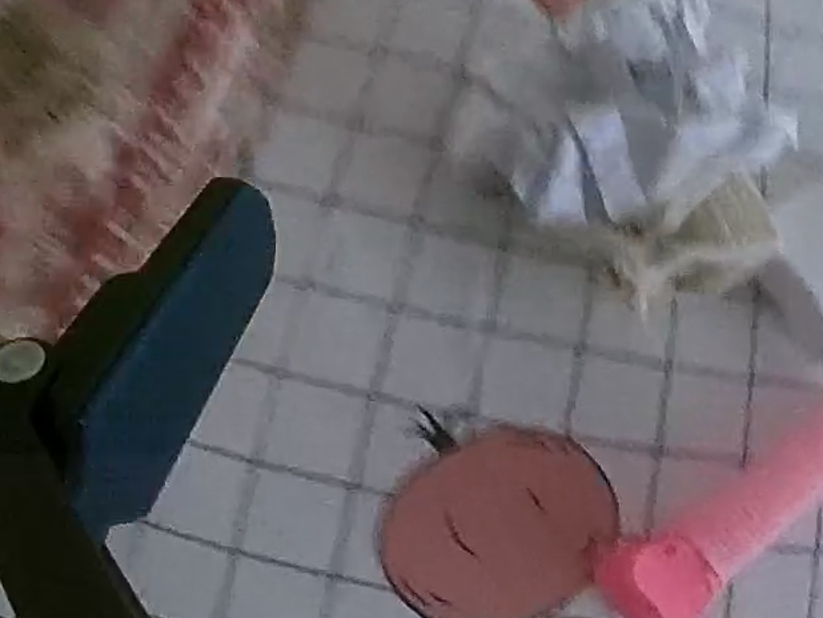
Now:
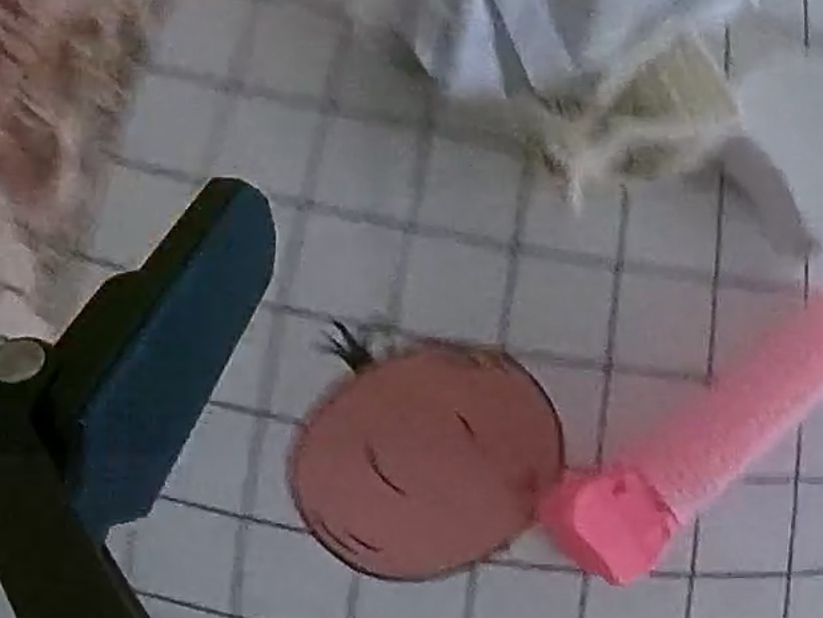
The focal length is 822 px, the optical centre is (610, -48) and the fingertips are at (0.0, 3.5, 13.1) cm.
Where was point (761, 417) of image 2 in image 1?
[788, 493]
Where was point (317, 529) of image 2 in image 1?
[399, 586]
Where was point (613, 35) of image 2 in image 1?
[678, 175]
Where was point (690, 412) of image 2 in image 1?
[727, 489]
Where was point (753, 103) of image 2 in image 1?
[788, 228]
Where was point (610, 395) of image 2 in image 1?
[659, 475]
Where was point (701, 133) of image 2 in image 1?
[744, 255]
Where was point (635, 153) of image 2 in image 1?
[687, 271]
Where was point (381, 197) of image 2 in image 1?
[463, 303]
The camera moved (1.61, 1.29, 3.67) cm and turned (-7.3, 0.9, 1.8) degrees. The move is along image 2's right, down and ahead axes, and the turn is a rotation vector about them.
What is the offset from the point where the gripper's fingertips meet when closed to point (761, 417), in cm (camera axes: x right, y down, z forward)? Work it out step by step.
Same point in image 1: (788, 493)
Lens distortion: too large to triangulate
Depth: about 18.6 cm
Right of the camera: about 3.9 cm
Down from the camera: about 12.0 cm
Offset = (right, down, depth) - fingertips = (3.9, 12.0, 18.6) - (0.0, 3.5, 13.1) = (3.9, 8.5, 5.5) cm
Would the fingertips close on that exact spot? no
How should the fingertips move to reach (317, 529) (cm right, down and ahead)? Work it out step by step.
Same point in image 1: (399, 586)
Lens distortion: too large to triangulate
Depth: about 15.8 cm
Right of the camera: about -7.3 cm
Down from the camera: about 14.4 cm
Offset = (right, down, depth) - fingertips = (-7.3, 14.4, 15.8) - (0.0, 3.5, 13.1) = (-7.3, 10.9, 2.7) cm
Would the fingertips close on that exact spot? no
